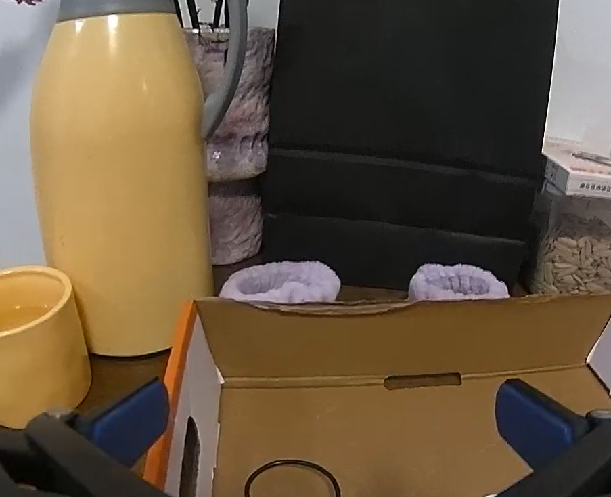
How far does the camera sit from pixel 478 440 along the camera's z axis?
0.30 metres

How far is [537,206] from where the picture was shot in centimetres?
45.8

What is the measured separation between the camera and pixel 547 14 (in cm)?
36.7

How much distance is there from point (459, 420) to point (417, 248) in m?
0.20

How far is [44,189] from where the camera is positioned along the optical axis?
1.072 ft

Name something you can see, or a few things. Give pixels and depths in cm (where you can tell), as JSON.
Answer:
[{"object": "yellow mug", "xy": [15, 347], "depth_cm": 26.4}, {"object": "thin black ring", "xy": [293, 493]}, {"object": "yellow flask", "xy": [124, 168], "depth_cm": 32.0}, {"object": "black paper bag", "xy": [411, 100], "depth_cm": 43.1}]

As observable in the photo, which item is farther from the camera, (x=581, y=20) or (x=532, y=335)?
(x=581, y=20)

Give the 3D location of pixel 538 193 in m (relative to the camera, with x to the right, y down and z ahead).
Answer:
(0.225, -0.054, 0.450)

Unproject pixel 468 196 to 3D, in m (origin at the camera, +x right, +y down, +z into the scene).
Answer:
(0.151, -0.049, 0.450)

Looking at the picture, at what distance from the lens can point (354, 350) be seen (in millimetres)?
336

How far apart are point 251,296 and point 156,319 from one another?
2.96 inches

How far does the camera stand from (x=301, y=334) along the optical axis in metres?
0.33

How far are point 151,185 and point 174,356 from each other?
13.2cm

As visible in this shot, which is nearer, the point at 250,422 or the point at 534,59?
the point at 250,422

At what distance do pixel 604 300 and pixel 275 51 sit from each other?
0.35m

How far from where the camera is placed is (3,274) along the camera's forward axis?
325mm

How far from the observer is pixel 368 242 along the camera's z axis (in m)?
0.48

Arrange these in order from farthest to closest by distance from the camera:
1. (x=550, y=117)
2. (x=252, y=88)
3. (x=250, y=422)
1. (x=550, y=117)
2. (x=252, y=88)
3. (x=250, y=422)
